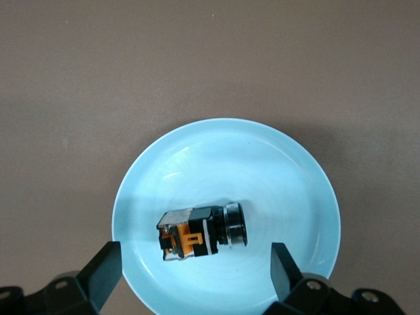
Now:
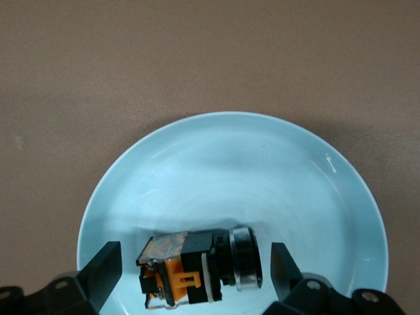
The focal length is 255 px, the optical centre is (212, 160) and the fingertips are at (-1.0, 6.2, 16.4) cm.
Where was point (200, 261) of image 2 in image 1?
[202, 225]
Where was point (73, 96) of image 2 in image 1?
[105, 107]
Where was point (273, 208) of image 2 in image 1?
[257, 190]
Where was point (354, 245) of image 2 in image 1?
[318, 217]
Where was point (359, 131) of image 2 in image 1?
[322, 131]
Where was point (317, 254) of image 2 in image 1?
[291, 223]
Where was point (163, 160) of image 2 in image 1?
[173, 154]
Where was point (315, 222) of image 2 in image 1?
[289, 200]
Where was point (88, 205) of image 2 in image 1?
[119, 189]
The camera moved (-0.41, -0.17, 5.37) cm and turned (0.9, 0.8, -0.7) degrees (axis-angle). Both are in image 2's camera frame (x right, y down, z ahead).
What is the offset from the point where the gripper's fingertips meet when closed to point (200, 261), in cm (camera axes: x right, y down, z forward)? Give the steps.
In image 1: (202, 225)
Lens distortion: small
Corrected for the turn = (202, 225) rotated by (-0.9, -0.8, 0.7) degrees = (198, 229)
Shift in y = 229 - 261 = -32 px
Pixels from centre = 229 - 160 = 69 px
Depth = (focal length * move down - pixels from centre * move ahead) / shift = (255 * (-0.17) - 69 * 5.37) / (-32) = (-43.35 - 370.53) / (-32) = -413.88 / (-32) = 12.9 cm
Right of the camera = (x - centre x) * depth / focal length = (200 - 212) * 12.9 / 255 = -0.6 cm
Down from the camera = (y - centre y) * depth / focal length = (261 - 160) * 12.9 / 255 = 5.1 cm
From the fingertips = (right, down, depth) - fingertips = (-0.6, 5.1, 12.9) - (-1.0, 6.2, 16.4) = (0.4, -1.1, -3.5) cm
Between the fingers? maybe
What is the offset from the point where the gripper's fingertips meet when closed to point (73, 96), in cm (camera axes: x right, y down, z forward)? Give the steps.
In image 1: (105, 107)
Lens distortion: small
Corrected for the turn = (105, 107) rotated by (-0.9, -0.8, 0.7) degrees = (102, 110)
Shift in x = 102 - 73 = 29 px
Pixels from centre = 102 - 212 = -110 px
Depth = (focal length * move right - pixels from centre * move ahead) / shift = (255 * (-0.41) - (-110) * 5.37) / 29 = (-104.55 - (-590.7)) / 29 = 486.15 / 29 = 16.8 cm
Right of the camera = (x - centre x) * depth / focal length = (73 - 212) * 16.8 / 255 = -9.2 cm
Down from the camera = (y - centre y) * depth / focal length = (96 - 160) * 16.8 / 255 = -4.2 cm
From the fingertips = (right, down, depth) - fingertips = (-9.2, -4.2, 16.8) - (-1.0, 6.2, 16.4) = (-8.2, -10.4, 0.4) cm
Between the fingers? no
